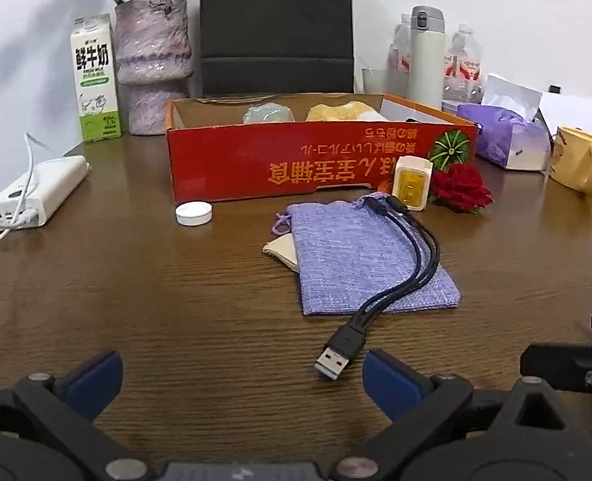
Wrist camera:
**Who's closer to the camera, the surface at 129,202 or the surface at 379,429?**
surface at 379,429

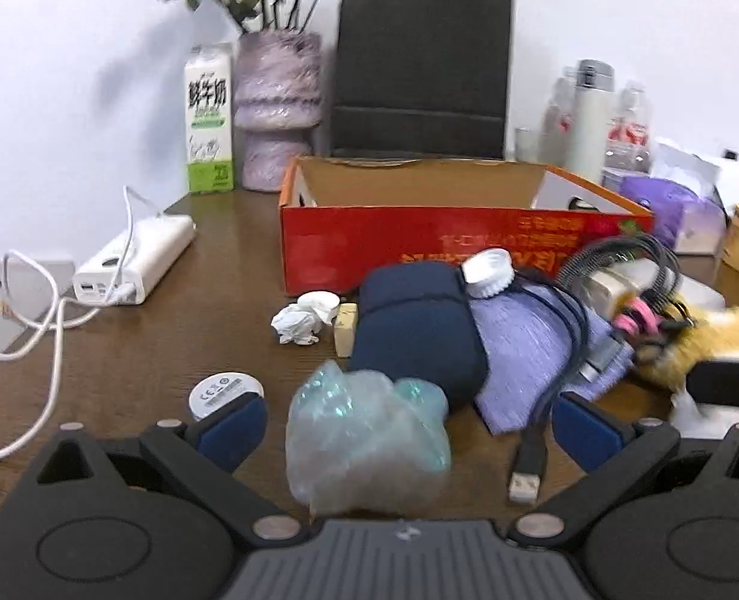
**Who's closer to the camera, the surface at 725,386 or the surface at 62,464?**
surface at 62,464

